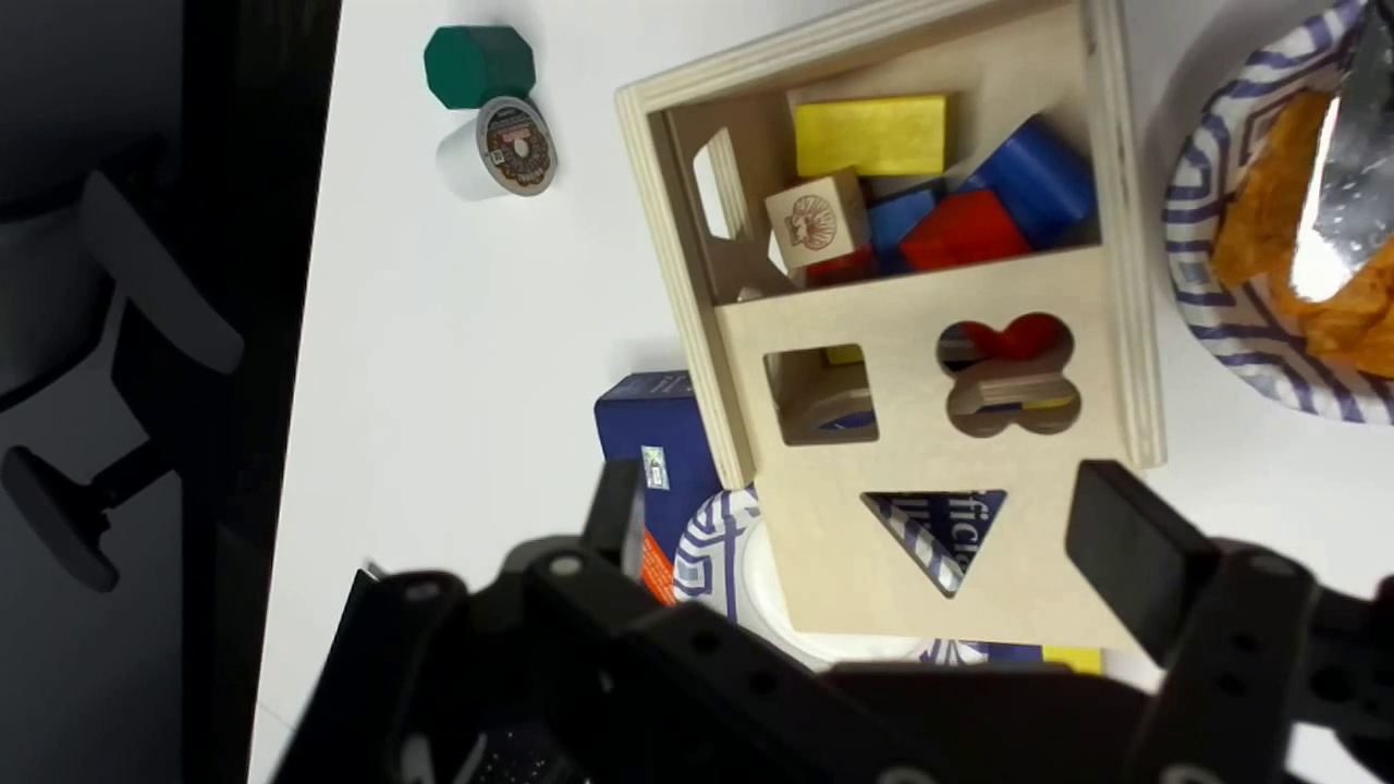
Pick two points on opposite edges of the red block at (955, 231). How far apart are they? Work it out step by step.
Real span ≈ 4.1 cm
Opposite edges: (901, 242), (1012, 220)
Span in the image = sqrt((1012 - 901)^2 + (242 - 220)^2) = 113 px
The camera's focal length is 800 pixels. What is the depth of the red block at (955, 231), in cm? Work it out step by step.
Depth = focal length * real span / span in the image = 800 * 4.1 / 113 = 29.0 cm
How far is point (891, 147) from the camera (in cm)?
33.0
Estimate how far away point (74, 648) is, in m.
1.950
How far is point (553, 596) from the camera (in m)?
0.108
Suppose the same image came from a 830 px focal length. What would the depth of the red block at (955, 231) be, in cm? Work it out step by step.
Depth = focal length * real span / span in the image = 830 * 4.1 / 113 = 30.1 cm
